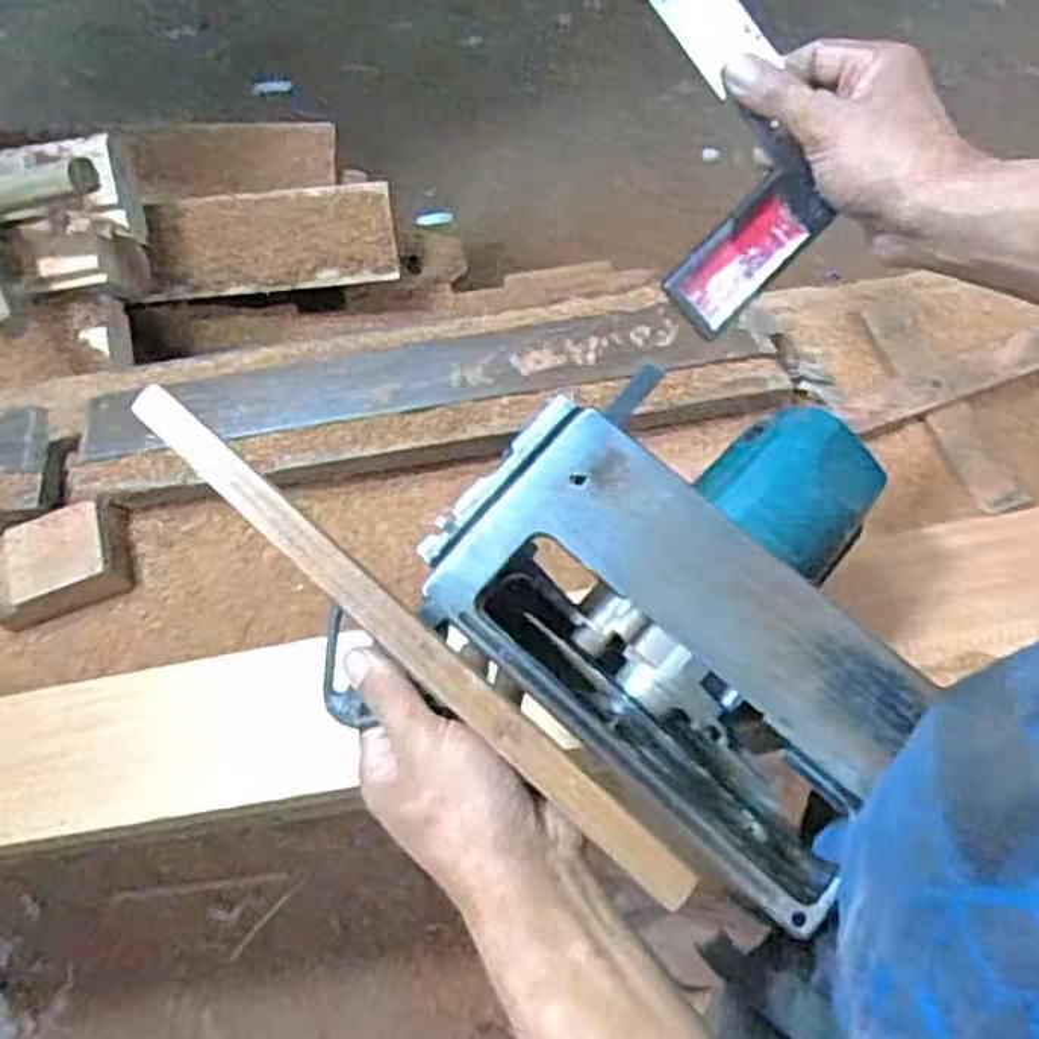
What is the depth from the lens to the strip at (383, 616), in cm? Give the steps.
Opposite edges: (136, 394), (691, 898)
Physical size parallel to the image plane ≈ 31.9 cm
Apparent size = sqrt((691 - 136)^2 + (898 - 394)^2) = 750 px
Focal length ≈ 930 px
Depth = focal length * physical size / apparent size = 930 * 31.9 / 750 = 39.6 cm
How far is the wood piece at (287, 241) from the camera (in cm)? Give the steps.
Opposite edges: (149, 253), (396, 229)
Physical size parallel to the image plane ≈ 27.8 cm
Apparent size = sqrt((396 - 149)^2 + (253 - 229)^2) = 248 px
Depth = focal length * physical size / apparent size = 930 * 27.8 / 248 = 104.2 cm
